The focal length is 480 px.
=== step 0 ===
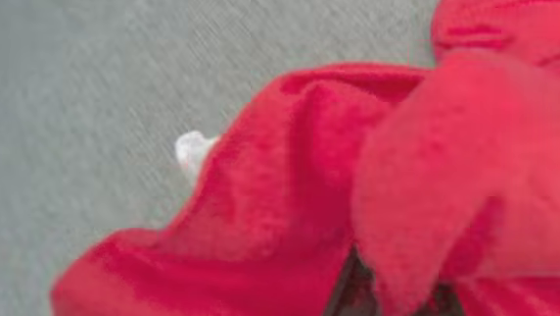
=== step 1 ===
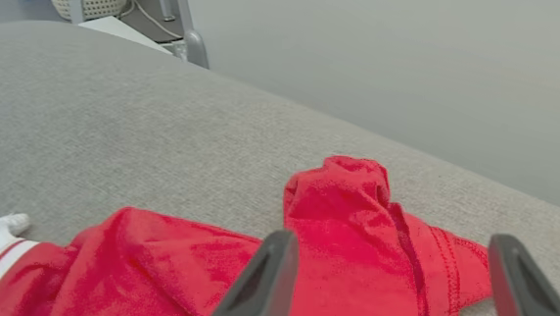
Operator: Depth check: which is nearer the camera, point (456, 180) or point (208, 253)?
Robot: point (208, 253)
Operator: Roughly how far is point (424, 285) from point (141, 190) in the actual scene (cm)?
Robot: 19.5 cm
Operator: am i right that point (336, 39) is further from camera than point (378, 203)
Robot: yes
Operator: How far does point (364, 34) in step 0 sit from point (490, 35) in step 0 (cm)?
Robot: 4.8 cm
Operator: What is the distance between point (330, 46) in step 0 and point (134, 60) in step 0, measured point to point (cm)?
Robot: 8.4 cm
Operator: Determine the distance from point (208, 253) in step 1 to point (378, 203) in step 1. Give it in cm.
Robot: 8.8 cm
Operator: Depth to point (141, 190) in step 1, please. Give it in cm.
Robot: 32.9 cm
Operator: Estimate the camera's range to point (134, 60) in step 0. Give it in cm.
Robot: 22.0 cm
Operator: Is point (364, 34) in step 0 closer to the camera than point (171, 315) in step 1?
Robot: yes
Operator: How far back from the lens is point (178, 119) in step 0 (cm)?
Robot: 20.4 cm
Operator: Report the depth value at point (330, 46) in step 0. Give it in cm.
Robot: 19.2 cm
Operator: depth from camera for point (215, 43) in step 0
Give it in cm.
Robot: 20.9 cm
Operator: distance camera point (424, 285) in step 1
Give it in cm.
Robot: 21.3 cm
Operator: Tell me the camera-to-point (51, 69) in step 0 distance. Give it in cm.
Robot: 23.5 cm
